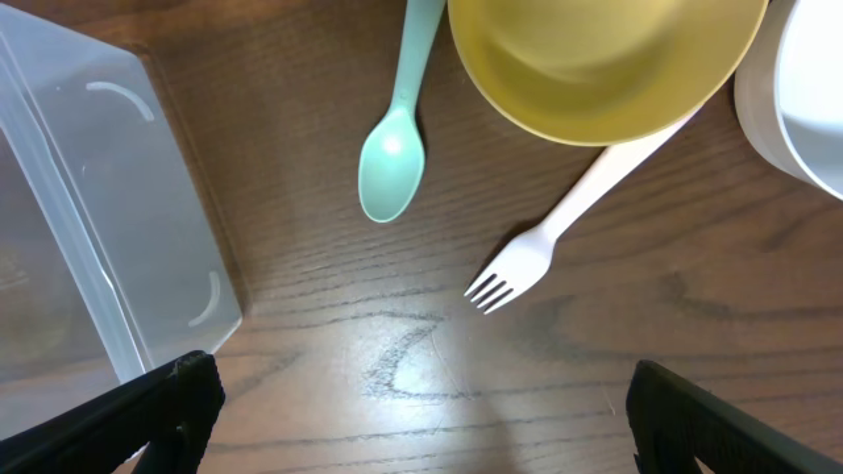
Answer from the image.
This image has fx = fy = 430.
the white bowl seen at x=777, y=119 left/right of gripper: right
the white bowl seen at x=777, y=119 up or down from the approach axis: up
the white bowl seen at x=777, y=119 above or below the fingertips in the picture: above
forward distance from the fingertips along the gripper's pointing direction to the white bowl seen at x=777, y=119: 10.2 cm
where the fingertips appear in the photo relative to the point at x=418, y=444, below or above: above
